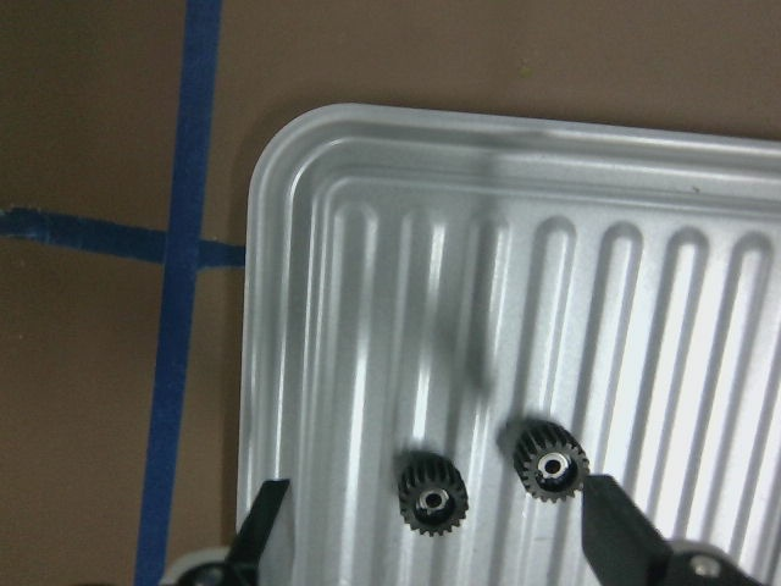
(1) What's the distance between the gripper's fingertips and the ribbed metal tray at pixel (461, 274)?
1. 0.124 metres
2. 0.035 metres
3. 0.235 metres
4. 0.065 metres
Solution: 4
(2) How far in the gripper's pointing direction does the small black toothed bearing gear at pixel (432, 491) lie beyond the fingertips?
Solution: 0.017 metres.
